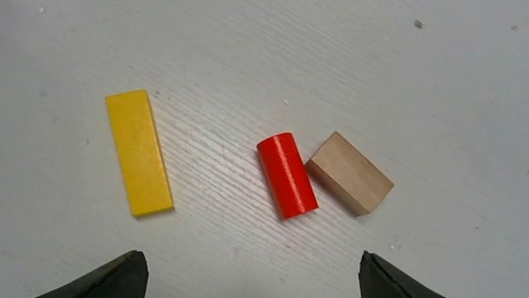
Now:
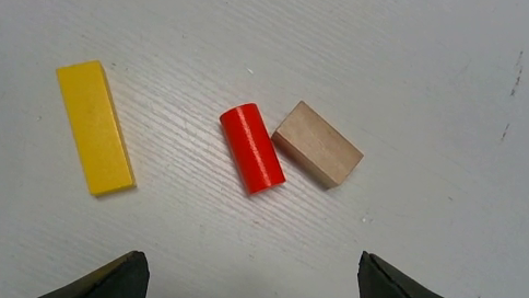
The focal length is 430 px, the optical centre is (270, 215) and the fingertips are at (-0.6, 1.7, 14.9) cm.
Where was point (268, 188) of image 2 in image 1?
[301, 214]
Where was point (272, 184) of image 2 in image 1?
[306, 210]
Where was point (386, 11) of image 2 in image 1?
[416, 48]
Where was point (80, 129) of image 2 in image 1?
[125, 153]
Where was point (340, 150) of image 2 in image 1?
[372, 179]
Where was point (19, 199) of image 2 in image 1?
[63, 218]
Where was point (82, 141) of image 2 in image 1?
[126, 165]
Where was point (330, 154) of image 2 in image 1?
[362, 183]
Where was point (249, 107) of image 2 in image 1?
[285, 136]
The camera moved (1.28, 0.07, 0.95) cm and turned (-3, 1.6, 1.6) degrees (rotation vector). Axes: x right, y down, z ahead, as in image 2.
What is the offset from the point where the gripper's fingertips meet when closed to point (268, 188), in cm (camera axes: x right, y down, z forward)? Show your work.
In image 1: (301, 214)
Lens distortion: small
Without the rotation = (301, 214) rotated by (3, -1.6, -1.6) degrees = (289, 191)
Disparity in x = 289 - 268 = 21 px
Pixels from centre = 289 - 270 = 19 px
Depth = (focal length * move right - pixels from centre * move ahead) / disparity = (430 * 1.28 - 19 * 0.95) / 21 = (550.4 - 18.05) / 21 = 532.35 / 21 = 25.4 cm
Right of the camera = (x - centre x) * depth / focal length = (268 - 270) * 25.4 / 430 = -0.1 cm
Down from the camera = (y - centre y) * depth / focal length = (188 - 215) * 25.4 / 430 = -1.6 cm
Offset = (right, down, depth) - fingertips = (-0.1, -1.6, 25.4) - (-0.6, 1.7, 14.9) = (0.5, -3.3, 10.5) cm
Between the fingers? no
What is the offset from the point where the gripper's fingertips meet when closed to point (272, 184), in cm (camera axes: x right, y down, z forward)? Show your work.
In image 1: (306, 210)
Lens distortion: small
Without the rotation = (306, 210) rotated by (3, -1.6, -1.6) degrees = (294, 187)
Disparity in x = 294 - 272 = 22 px
Pixels from centre = 294 - 270 = 24 px
Depth = (focal length * move right - pixels from centre * move ahead) / disparity = (430 * 1.28 - 24 * 0.95) / 22 = (550.4 - 22.8) / 22 = 527.6 / 22 = 24.0 cm
Right of the camera = (x - centre x) * depth / focal length = (272 - 270) * 24.0 / 430 = 0.1 cm
Down from the camera = (y - centre y) * depth / focal length = (184 - 215) * 24.0 / 430 = -1.7 cm
Offset = (right, down, depth) - fingertips = (0.1, -1.7, 24.0) - (-0.6, 1.7, 14.9) = (0.7, -3.4, 9.1) cm
Between the fingers? no
